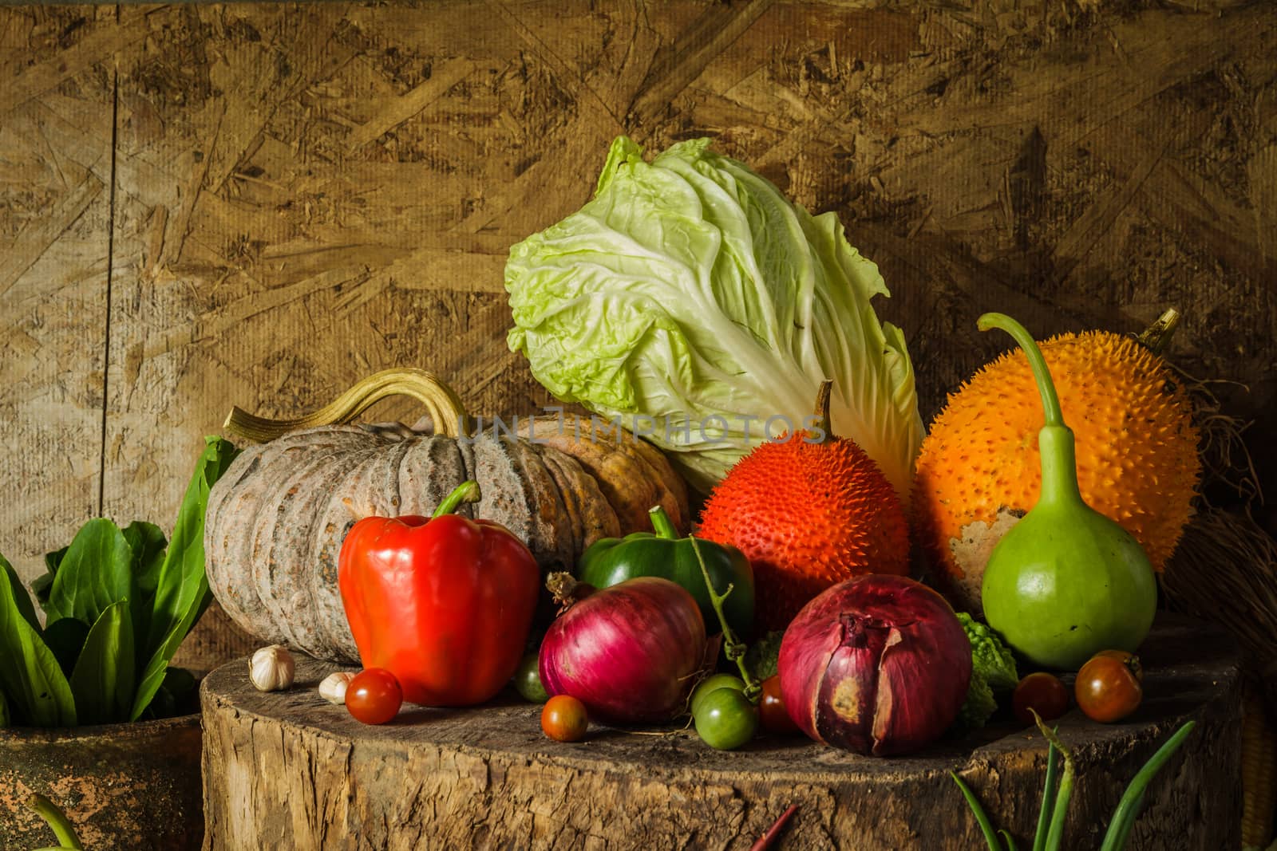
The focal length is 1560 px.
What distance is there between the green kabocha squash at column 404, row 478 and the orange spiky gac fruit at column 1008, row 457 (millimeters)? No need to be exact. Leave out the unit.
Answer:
301
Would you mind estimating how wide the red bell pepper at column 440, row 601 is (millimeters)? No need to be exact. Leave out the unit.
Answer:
89
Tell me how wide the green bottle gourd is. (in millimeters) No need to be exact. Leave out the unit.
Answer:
69
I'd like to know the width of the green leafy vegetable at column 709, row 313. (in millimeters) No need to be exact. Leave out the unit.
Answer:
158
